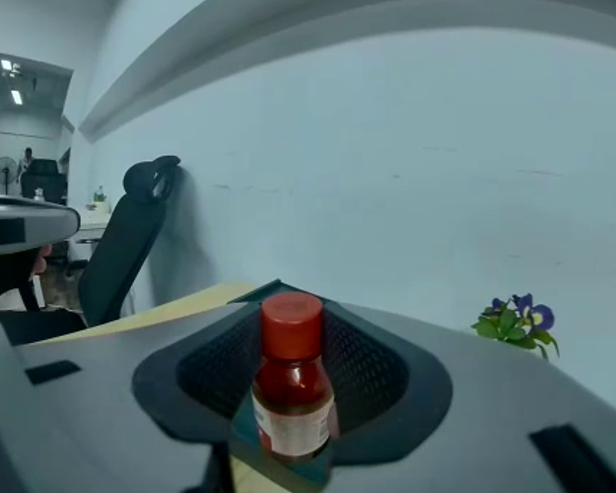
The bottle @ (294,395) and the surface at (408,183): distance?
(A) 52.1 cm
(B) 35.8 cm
(B) 35.8 cm
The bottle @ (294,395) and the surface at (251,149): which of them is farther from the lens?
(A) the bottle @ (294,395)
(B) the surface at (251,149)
(B) the surface at (251,149)
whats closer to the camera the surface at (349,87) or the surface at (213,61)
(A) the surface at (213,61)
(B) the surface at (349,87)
(B) the surface at (349,87)
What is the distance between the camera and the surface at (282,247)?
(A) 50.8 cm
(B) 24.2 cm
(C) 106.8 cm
(A) 50.8 cm
